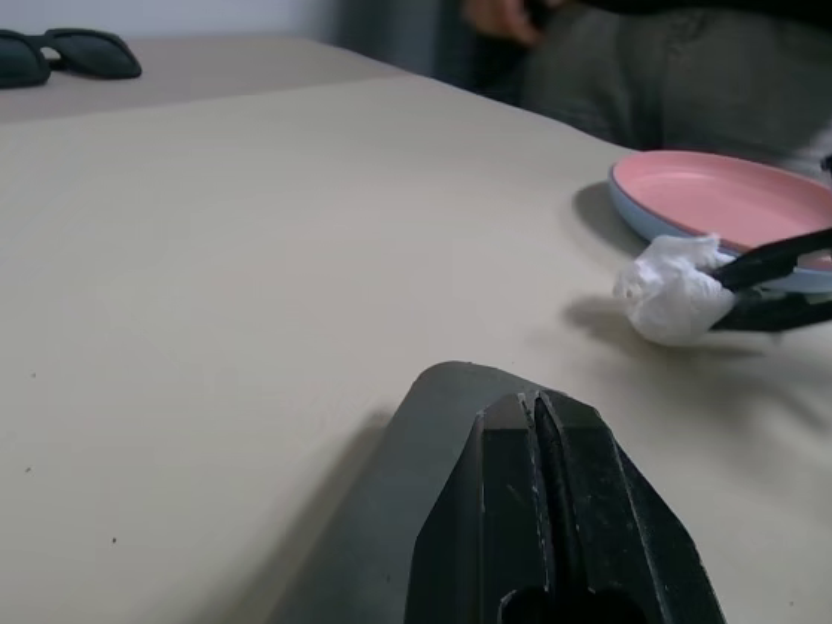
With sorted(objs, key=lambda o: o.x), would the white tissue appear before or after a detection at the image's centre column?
after
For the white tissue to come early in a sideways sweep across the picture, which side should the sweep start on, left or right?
right
